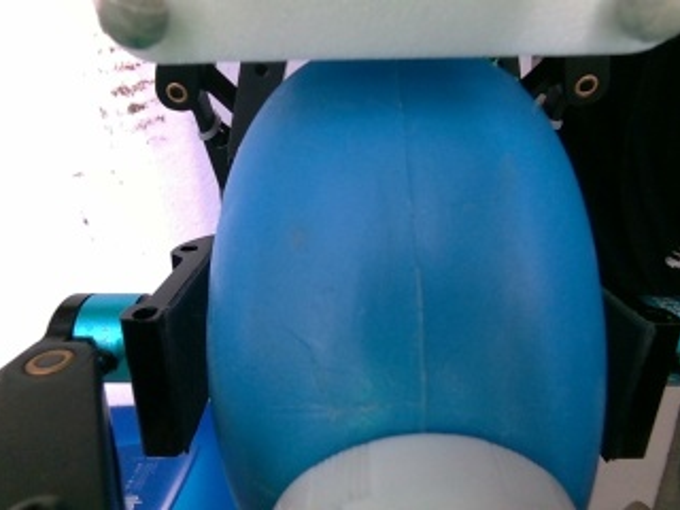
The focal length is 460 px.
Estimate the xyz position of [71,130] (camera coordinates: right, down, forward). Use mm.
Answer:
(-169, -78, 287)

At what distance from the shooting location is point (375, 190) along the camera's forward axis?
64mm

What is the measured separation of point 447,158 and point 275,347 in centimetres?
3.6

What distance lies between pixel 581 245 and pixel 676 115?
347 millimetres

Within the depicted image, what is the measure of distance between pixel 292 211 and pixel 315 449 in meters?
0.032

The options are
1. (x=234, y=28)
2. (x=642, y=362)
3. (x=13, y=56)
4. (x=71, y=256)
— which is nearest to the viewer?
(x=234, y=28)

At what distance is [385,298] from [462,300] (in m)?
0.010

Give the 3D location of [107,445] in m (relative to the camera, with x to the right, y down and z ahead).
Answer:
(-0.028, 0.023, 0.055)

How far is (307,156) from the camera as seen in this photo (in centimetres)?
6.7

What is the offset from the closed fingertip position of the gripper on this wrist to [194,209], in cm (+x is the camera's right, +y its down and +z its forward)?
(-10.5, -3.8, 19.2)

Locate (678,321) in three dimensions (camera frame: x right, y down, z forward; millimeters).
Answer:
(57, 11, 78)

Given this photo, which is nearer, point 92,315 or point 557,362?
point 557,362

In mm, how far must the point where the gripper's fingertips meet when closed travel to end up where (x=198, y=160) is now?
217

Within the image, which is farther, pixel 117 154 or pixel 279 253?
pixel 117 154

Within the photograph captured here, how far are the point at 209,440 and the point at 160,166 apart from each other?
0.189m

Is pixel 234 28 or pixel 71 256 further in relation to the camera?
pixel 71 256

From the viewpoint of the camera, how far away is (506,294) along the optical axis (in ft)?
0.206

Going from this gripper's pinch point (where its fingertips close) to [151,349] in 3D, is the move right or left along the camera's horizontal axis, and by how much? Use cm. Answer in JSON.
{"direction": "left", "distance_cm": 4.1}

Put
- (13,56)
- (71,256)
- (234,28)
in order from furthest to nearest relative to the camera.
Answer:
(71,256), (13,56), (234,28)

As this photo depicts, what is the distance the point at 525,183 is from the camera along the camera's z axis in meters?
0.066

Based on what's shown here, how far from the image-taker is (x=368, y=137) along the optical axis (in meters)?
0.066

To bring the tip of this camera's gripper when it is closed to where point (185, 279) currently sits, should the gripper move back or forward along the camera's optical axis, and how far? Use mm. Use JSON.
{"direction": "back", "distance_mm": 24}

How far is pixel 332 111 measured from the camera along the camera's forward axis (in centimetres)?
6.9

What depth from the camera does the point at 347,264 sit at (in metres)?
0.063

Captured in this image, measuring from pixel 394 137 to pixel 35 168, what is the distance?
12.26 inches

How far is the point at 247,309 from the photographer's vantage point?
0.066 meters

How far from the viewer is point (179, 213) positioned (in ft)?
1.008
